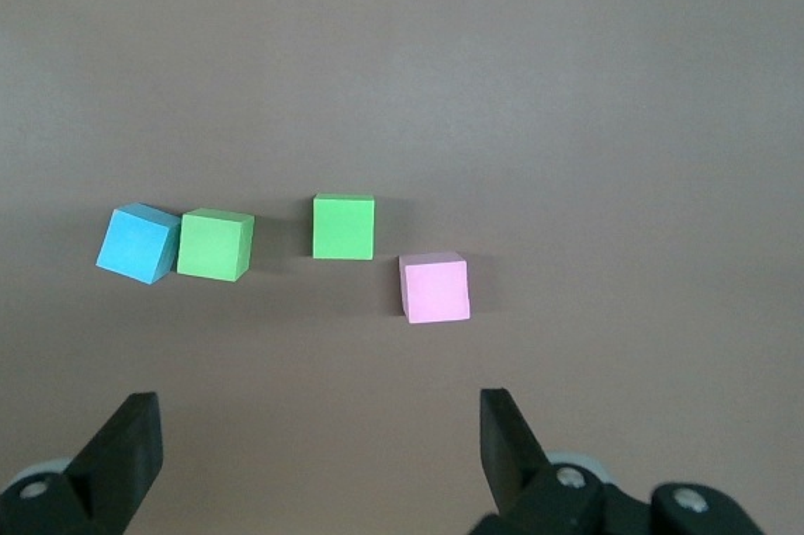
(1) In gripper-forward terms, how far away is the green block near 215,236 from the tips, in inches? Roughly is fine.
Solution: 15 in forward.
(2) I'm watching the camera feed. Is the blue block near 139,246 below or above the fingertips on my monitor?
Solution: In the picture, the blue block near 139,246 is above the fingertips.
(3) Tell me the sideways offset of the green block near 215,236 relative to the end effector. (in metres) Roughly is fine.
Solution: Around 0.13 m to the left.
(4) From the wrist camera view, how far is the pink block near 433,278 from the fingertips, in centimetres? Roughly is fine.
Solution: Close to 39 cm.
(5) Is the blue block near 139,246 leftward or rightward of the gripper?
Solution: It's left for the blue block near 139,246.
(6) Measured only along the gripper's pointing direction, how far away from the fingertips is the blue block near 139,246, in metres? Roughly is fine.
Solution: Around 0.38 m to go.
